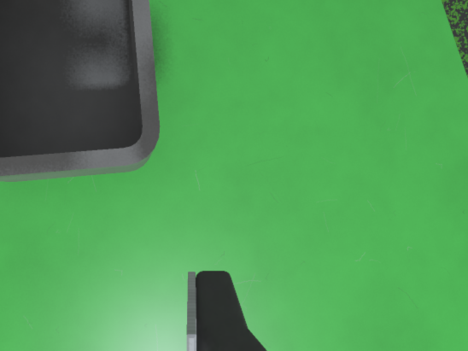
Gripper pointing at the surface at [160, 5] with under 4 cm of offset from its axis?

No

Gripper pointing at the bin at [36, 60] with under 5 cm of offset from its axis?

No

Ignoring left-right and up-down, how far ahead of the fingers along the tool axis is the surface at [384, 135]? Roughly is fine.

Counting only the direction the gripper points, the surface at [384, 135] is ahead of the jaw tips by 20 cm.

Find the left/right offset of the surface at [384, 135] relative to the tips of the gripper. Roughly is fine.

The lateral move that lines the hand up with the surface at [384, 135] is 17 cm right.

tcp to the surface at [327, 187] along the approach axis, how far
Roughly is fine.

The approach depth from the fingertips to the surface at [327, 187] is about 18 cm.

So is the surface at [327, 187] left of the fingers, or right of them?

Aligning the TCP with the surface at [327, 187] requires a shift to the right.

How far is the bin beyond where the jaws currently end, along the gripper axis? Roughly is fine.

The remaining forward travel before the fingers are even with the bin is 18 cm.

